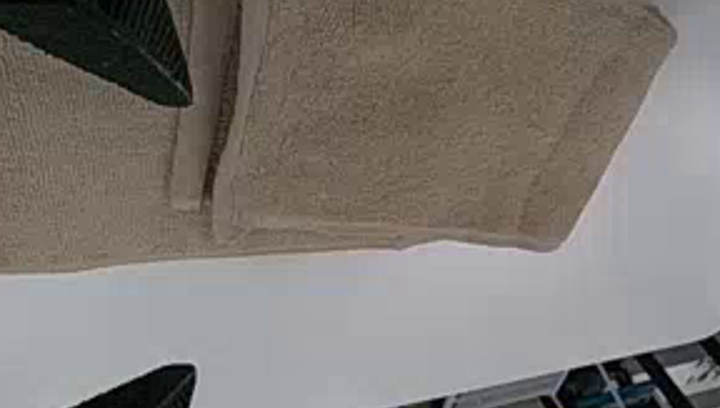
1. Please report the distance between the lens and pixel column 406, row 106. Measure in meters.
0.284 meters or so.
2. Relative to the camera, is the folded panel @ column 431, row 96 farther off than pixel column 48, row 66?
yes
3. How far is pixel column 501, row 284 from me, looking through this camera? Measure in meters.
The depth is 0.431 meters.
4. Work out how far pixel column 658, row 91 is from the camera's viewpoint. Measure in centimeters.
I'd estimate 34.4 centimeters.
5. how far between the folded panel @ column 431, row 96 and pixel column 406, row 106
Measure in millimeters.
It comes to 14 millimeters.
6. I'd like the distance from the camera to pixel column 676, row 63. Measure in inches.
Roughly 13.1 inches.
